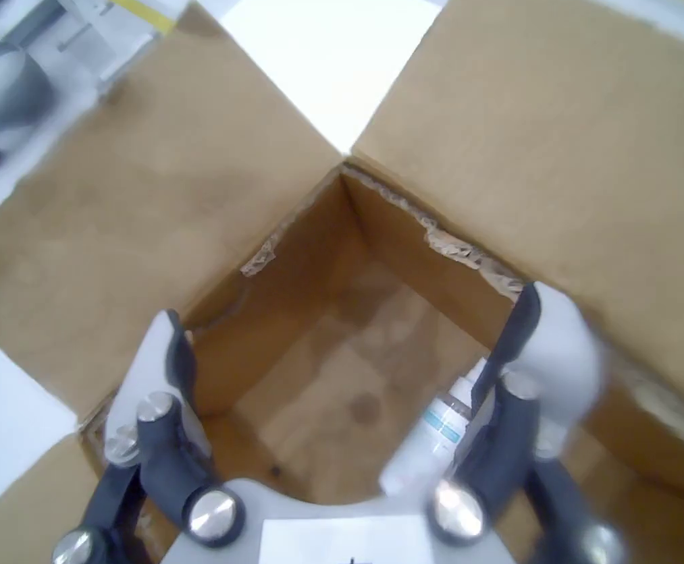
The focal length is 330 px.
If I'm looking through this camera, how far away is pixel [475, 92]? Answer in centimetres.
around 16.4 cm

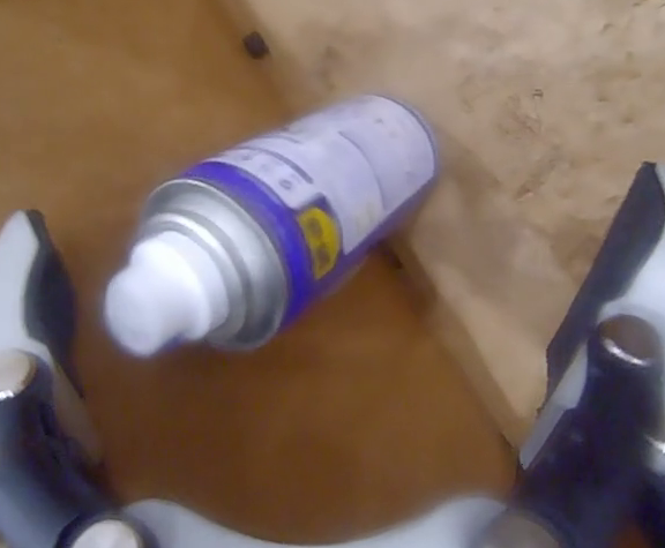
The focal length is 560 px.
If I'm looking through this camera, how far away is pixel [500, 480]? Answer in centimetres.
around 21.2 cm

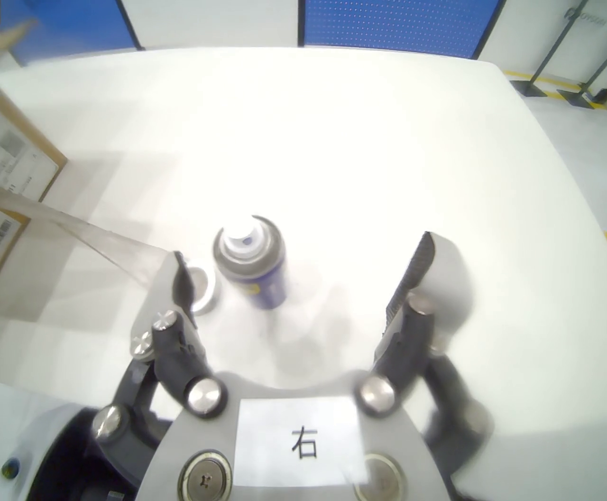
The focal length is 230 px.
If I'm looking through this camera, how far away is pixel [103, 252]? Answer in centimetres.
around 23.9 cm

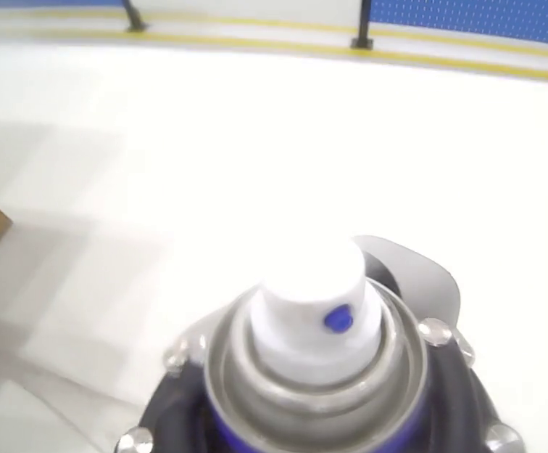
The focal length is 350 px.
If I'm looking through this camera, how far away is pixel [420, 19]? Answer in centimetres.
around 205.4 cm

